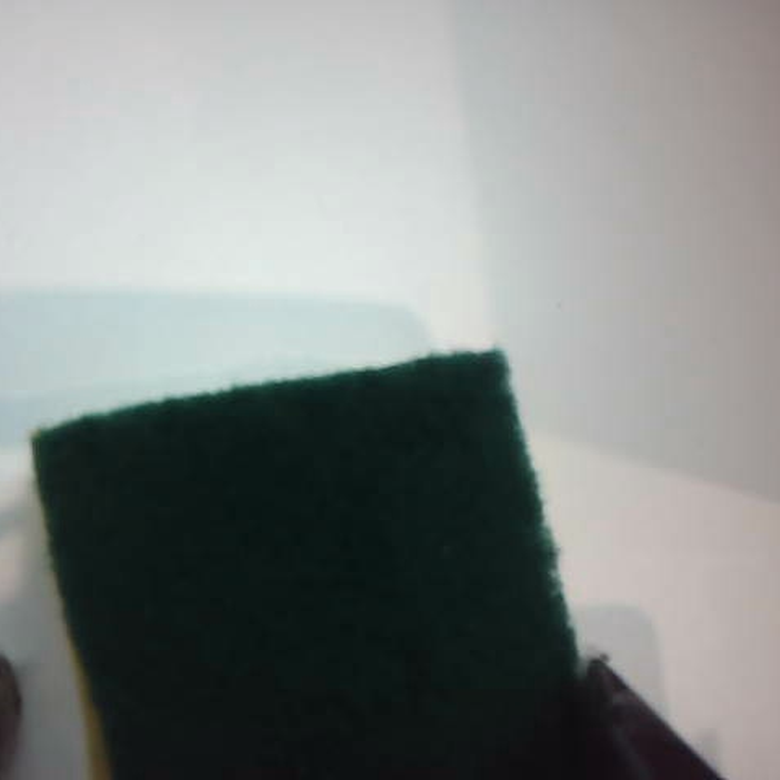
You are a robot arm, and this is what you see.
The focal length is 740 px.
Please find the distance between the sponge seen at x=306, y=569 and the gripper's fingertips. 0.6 inches
